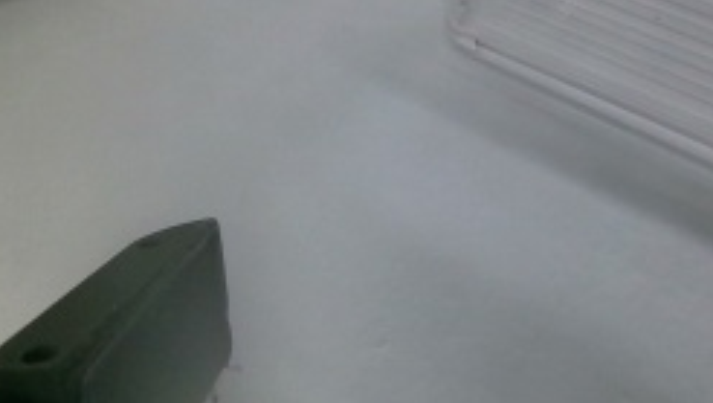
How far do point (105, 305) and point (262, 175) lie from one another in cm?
10.6

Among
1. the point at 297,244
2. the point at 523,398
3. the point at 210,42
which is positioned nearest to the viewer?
the point at 523,398

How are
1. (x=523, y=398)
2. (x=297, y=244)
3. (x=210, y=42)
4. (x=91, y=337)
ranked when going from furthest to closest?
(x=210, y=42), (x=297, y=244), (x=523, y=398), (x=91, y=337)

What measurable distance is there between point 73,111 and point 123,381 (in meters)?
0.156

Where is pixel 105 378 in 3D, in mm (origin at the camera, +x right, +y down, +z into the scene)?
(-25, 18, 67)

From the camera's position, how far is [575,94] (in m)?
0.172

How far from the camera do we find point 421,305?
0.492 feet

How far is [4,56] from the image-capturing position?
8.83 inches

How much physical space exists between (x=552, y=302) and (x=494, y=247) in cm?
2.0

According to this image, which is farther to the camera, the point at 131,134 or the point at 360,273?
the point at 131,134

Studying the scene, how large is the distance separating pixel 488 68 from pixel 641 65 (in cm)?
4.4

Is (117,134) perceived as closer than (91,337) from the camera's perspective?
No

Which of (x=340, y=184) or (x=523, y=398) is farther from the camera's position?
(x=340, y=184)

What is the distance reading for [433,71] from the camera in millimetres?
186

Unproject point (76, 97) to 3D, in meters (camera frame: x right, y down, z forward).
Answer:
(-0.085, -0.032, 0.209)

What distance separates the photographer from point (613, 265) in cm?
14.5

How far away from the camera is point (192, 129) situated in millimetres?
193

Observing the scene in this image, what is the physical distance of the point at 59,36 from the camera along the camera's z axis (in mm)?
225

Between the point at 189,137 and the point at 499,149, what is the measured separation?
0.090 m

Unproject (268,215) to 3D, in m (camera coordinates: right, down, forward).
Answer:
(-0.023, 0.004, 0.172)

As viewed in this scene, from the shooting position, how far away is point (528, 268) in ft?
0.489

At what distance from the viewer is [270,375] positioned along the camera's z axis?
0.149 m

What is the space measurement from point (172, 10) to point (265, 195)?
86 millimetres
